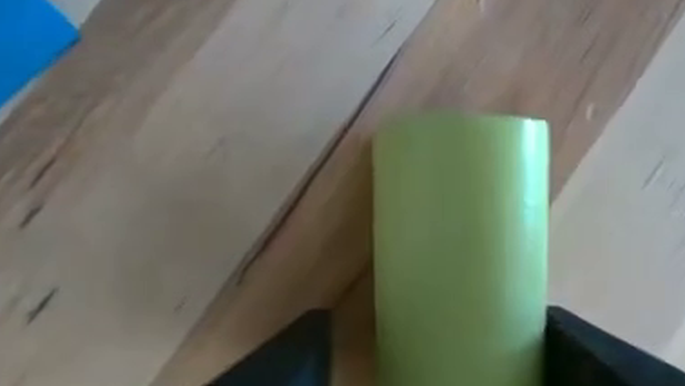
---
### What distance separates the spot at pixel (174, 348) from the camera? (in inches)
~4.1 in

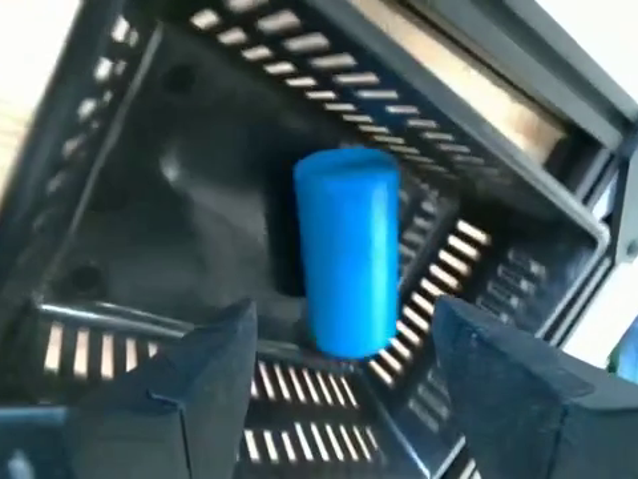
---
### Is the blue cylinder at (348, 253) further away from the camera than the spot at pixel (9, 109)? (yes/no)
yes

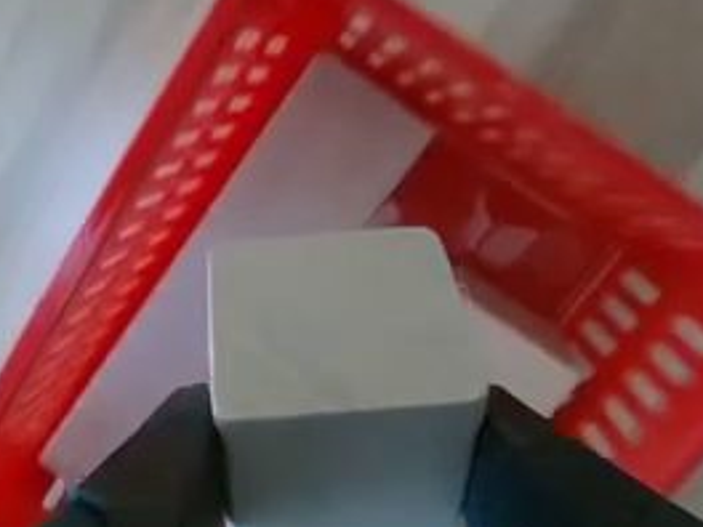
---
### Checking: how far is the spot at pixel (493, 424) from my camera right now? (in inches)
~3.7 in

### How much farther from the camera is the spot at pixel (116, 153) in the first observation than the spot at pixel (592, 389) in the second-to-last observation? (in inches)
1.5 in

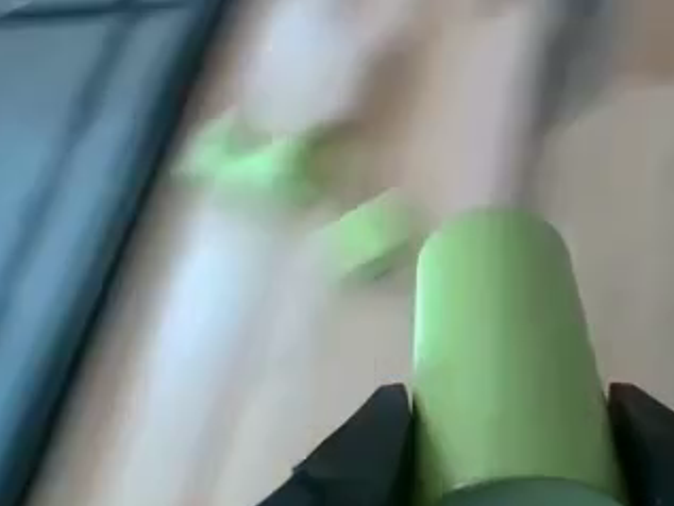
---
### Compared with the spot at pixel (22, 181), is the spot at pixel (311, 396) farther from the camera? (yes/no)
no

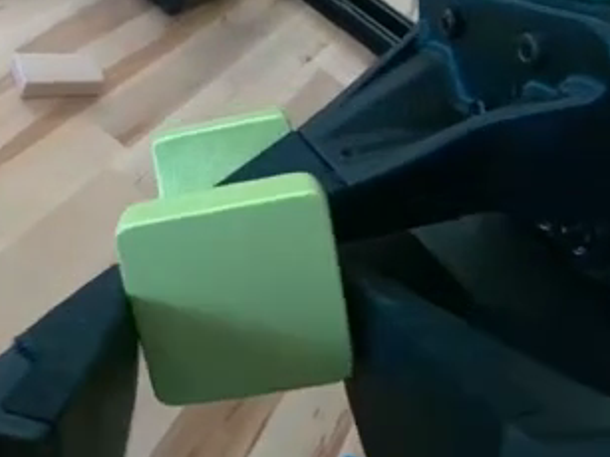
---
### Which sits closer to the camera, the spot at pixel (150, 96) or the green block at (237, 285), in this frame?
the green block at (237, 285)

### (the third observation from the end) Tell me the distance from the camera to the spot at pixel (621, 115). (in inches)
~7.8 in

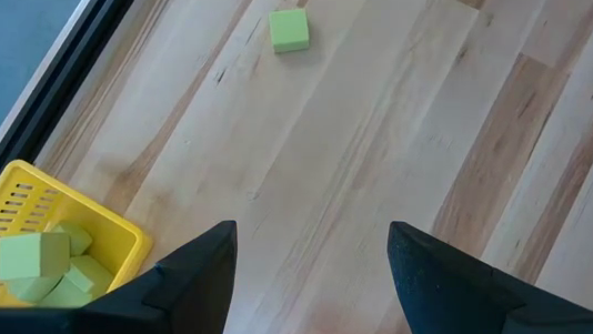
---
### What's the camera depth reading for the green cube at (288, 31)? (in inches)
~11.9 in

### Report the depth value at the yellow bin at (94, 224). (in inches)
~11.5 in

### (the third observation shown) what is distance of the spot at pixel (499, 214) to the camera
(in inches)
~7.9 in

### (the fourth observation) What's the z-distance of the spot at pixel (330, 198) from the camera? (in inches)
~14.1 in

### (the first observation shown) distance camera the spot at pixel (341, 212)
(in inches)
~4.3 in

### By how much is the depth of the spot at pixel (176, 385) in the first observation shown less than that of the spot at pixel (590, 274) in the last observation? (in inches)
6.8 in

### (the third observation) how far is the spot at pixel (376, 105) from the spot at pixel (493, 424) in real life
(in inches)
~4.1 in

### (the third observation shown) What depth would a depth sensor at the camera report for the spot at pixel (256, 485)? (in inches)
~3.9 in

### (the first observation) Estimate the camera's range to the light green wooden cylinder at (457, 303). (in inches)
~3.5 in

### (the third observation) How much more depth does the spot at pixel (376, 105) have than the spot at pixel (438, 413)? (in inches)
~3.5 in

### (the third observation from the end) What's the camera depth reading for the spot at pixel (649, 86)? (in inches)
~11.9 in

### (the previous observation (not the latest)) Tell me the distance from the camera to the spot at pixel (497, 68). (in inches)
~5.5 in

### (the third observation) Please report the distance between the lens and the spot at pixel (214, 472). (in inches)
~3.5 in

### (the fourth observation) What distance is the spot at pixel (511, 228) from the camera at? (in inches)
~4.6 in

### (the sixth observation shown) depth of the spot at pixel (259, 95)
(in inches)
~12.2 in

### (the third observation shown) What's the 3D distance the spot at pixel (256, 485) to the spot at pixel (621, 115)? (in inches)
~5.4 in

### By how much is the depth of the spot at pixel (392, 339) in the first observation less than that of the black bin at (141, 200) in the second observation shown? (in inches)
1.0 in

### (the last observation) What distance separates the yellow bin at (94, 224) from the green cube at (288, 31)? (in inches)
~8.9 in

